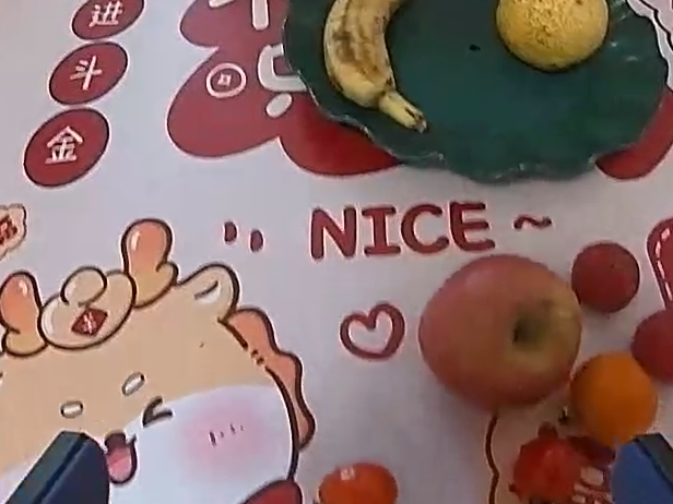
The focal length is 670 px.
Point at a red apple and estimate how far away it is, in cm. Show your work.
Pixel: (498, 335)
Edges: (431, 295), (573, 366)
Size in the image = √((573 - 431)² + (366 - 295)²) = 159 px
True size ≈ 6.2 cm
Depth = focal length × true size / size in the image = 670 × 6.2 / 159 = 26.1 cm
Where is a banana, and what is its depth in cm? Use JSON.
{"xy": [353, 44], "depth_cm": 34.9}
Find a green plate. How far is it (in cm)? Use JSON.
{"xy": [505, 118], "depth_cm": 36.3}
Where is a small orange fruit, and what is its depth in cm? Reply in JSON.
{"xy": [614, 398], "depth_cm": 24.6}
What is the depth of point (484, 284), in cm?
24.9
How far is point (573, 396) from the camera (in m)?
0.258
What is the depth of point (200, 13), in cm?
43.0
